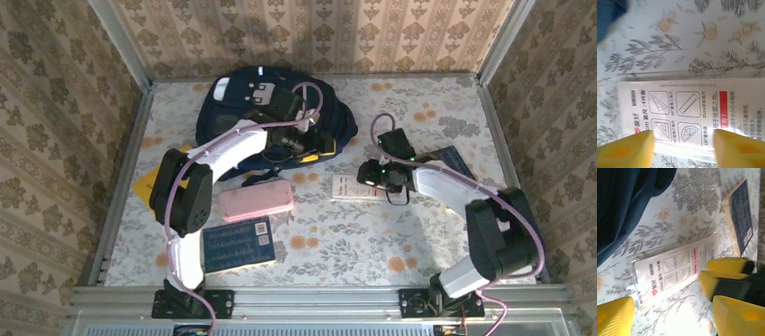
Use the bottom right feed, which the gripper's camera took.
point <658, 328> vs the dark navy book near <741, 217> nearer: point <658, 328>
point <764, 309> z-depth (mm): 73
lens-to-point <754, 238> distance (mm): 519
